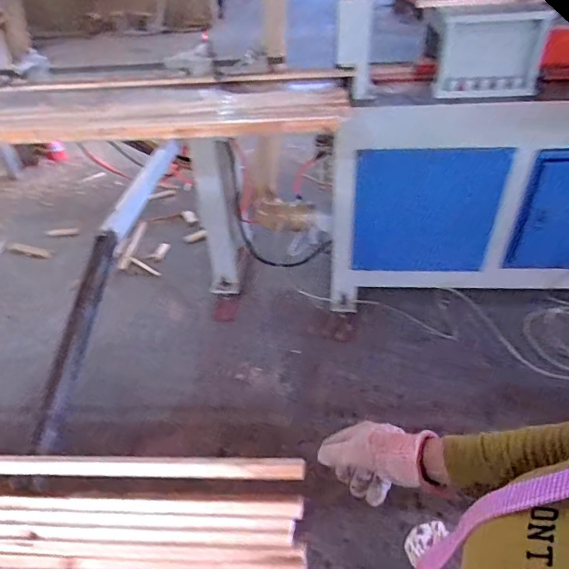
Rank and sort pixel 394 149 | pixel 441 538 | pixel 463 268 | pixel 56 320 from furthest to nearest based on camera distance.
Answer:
pixel 56 320
pixel 463 268
pixel 394 149
pixel 441 538

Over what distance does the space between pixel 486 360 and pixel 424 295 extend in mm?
361

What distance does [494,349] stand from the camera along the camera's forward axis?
1804mm

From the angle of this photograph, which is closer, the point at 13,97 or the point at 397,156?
the point at 397,156

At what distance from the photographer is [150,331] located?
7.244 feet

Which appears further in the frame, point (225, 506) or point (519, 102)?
point (519, 102)

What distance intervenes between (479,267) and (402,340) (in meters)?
0.43

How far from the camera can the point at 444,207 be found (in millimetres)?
1656

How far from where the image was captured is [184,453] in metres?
1.60

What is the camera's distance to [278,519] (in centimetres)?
60.1

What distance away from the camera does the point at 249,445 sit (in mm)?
1643

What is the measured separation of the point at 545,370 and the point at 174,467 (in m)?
1.53

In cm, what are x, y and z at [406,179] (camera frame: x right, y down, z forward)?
(43.7, -37.6, 159.5)

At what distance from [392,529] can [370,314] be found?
0.91m

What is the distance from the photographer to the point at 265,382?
5.949ft

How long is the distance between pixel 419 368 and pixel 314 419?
487mm

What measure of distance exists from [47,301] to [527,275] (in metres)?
2.37

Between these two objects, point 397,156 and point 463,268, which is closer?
point 397,156

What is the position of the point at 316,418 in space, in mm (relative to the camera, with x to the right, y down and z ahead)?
(121, 509, 1685)

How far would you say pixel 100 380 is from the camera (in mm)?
1973

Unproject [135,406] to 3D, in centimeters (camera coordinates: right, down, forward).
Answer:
(-62.8, 51.1, 186.7)

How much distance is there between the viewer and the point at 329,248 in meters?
2.21

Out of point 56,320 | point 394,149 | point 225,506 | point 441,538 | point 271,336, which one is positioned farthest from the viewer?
point 56,320
